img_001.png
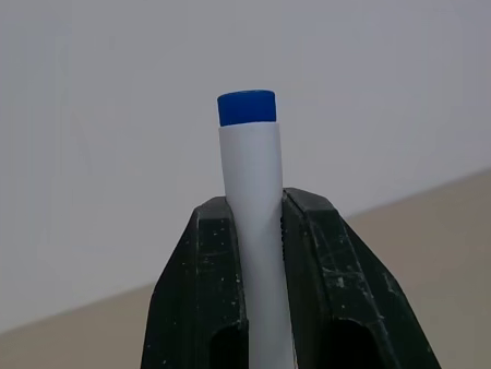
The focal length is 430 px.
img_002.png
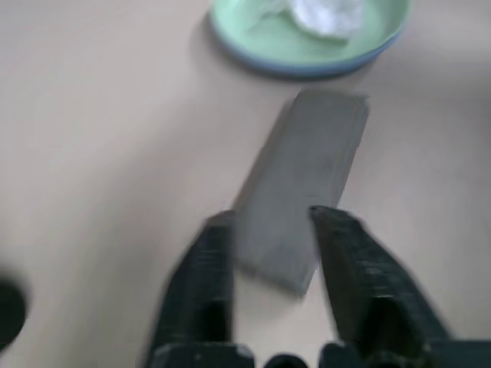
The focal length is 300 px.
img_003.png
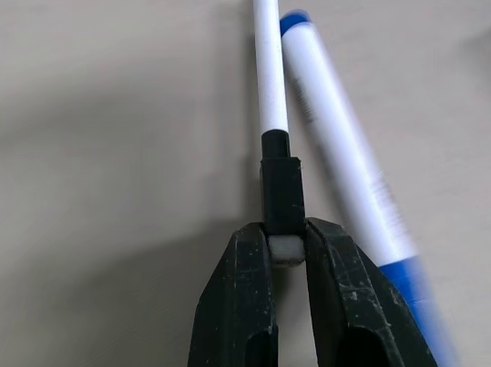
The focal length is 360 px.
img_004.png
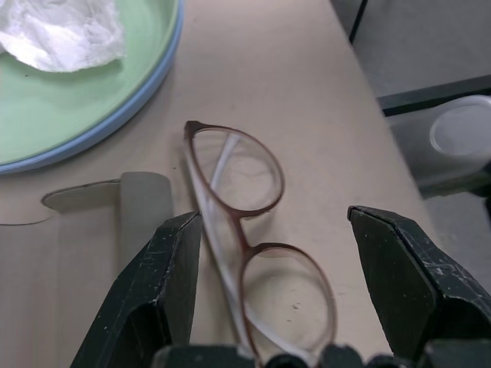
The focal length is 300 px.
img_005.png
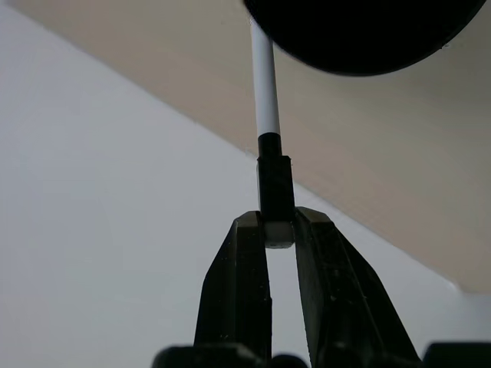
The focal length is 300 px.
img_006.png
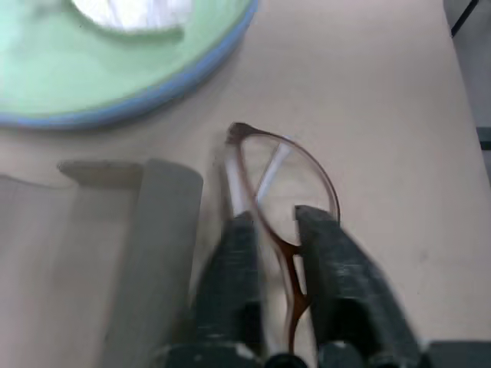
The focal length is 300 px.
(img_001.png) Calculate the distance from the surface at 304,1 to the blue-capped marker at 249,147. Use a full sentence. The vector from the surface at 304,1 to the blue-capped marker at 249,147 has a length of 505 mm.
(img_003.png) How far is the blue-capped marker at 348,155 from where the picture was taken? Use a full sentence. Looking through the camera, the blue-capped marker at 348,155 is about 111 mm away.
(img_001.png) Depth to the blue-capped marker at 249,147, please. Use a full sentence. The distance between the lens and the blue-capped marker at 249,147 is 90 mm.
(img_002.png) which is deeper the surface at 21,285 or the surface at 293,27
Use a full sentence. Measured from the camera, the farther of the surface at 21,285 and the surface at 293,27 is the surface at 293,27.
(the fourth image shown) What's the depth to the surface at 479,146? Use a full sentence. Seen from the camera, the surface at 479,146 lies at a depth of 299 mm.
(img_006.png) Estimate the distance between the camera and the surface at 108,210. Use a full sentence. As far as I can tell, the surface at 108,210 is 126 mm from the camera.
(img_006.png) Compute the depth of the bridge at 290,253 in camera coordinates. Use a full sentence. The bridge at 290,253 appears at a camera distance of 105 mm.
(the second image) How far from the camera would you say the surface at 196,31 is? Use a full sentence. The estimated depth of the surface at 196,31 from the camera is 312 mm.
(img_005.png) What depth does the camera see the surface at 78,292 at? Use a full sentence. The camera sees the surface at 78,292 at a depth of 467 mm.
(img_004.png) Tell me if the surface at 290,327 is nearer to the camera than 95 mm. nope
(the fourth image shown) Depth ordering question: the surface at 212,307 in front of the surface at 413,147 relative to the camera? yep
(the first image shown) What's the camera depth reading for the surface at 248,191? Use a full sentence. The surface at 248,191 is at a depth of 91 mm.
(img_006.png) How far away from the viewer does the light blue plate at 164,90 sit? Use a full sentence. The depth of the light blue plate at 164,90 is 140 mm.
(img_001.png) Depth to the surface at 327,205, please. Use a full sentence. The camera sees the surface at 327,205 at a depth of 84 mm.
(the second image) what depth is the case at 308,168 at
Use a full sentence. The case at 308,168 sits 218 mm from the camera.
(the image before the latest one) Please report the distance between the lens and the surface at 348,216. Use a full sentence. In camera coordinates, the surface at 348,216 has a depth of 547 mm.
